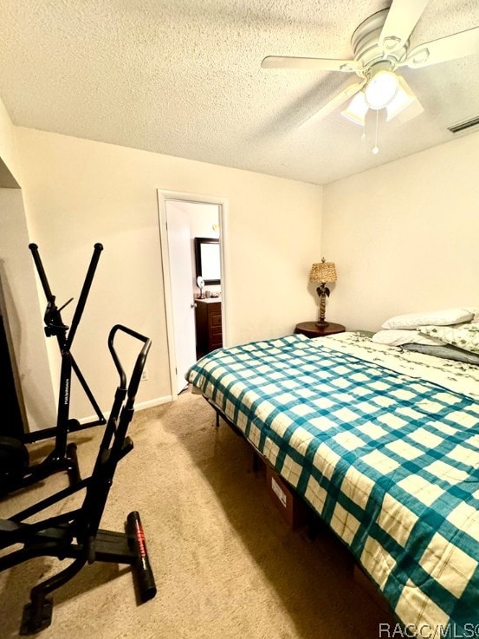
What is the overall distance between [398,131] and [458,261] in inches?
47.3

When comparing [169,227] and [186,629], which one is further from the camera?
[169,227]

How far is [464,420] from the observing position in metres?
1.17

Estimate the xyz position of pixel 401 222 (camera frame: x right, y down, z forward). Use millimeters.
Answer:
(1646, -984, 2576)

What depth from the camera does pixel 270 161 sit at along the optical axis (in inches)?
102

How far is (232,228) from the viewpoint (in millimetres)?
2819

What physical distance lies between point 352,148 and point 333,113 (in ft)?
2.27

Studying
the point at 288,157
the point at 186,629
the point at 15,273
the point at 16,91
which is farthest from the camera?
the point at 288,157

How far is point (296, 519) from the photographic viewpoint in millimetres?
1381

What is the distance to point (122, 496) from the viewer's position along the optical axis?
1.62 metres

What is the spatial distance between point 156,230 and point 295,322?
2.09 m

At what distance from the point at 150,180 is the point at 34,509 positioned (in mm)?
2423

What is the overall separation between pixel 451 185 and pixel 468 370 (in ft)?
5.32

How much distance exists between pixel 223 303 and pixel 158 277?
0.78 meters

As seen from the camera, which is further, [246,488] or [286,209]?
[286,209]

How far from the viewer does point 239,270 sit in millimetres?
2927

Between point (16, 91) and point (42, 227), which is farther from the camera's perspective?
point (42, 227)

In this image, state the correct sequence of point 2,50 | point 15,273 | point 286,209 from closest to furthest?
point 2,50
point 15,273
point 286,209

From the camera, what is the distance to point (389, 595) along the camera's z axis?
0.75 meters

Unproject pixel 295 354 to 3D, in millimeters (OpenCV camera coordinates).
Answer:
(476, 291, 2157)

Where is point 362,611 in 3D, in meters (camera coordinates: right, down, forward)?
(0.50, 1.19, 1.05)

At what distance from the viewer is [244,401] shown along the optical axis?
149 cm

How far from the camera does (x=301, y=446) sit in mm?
1110
